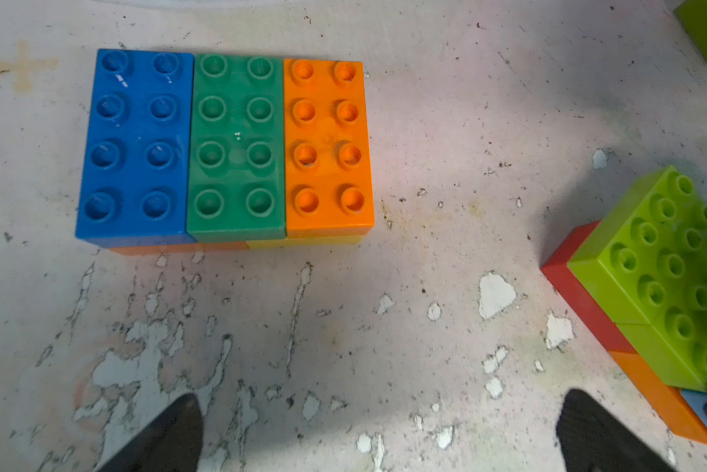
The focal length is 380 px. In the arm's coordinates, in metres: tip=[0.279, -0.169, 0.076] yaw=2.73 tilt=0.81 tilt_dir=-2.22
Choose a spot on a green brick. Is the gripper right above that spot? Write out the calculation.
Green brick: at (668, 272)
Spot straight below the gripper: (343, 363)
Error right in the picture: about 0.120 m
Error up in the picture: about 0.032 m
Picture right, in the arm's axes = (cos(yaw), sin(yaw)) = (cos(2.73), sin(2.73)) = (-0.916, 0.400)
Picture up, in the arm's axes = (-sin(yaw), cos(yaw)) = (-0.400, -0.916)
Move = error right * picture right + error up * picture up = 0.120 * (-0.916, 0.400) + 0.032 * (-0.400, -0.916) = (-0.123, 0.019) m
Target = tip + move = (0.279, -0.169) + (-0.123, 0.019) = (0.156, -0.150) m
Length of the move = sqrt((-0.123)^2 + 0.019^2) = 0.124 m
Lined up (within 0.02 m)? 0.124 >= 0.02, so no
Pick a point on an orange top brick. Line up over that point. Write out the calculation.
Orange top brick: at (327, 152)
Spot straight below the gripper: (343, 363)
Error right in the picture: about -0.014 m
Error up in the picture: about 0.071 m
Picture right, in the arm's axes = (cos(yaw), sin(yaw)) = (cos(2.73), sin(2.73)) = (-0.916, 0.400)
Picture up, in the arm's axes = (-sin(yaw), cos(yaw)) = (-0.400, -0.916)
Move = error right * picture right + error up * picture up = -0.014 * (-0.916, 0.400) + 0.071 * (-0.400, -0.916) = (-0.016, -0.071) m
Target = tip + move = (0.279, -0.169) + (-0.016, -0.071) = (0.263, -0.240) m
Length of the move = sqrt((-0.016)^2 + (-0.071)^2) = 0.073 m
Lined up before the move (within 0.02 m)? 0.073 >= 0.02, so no
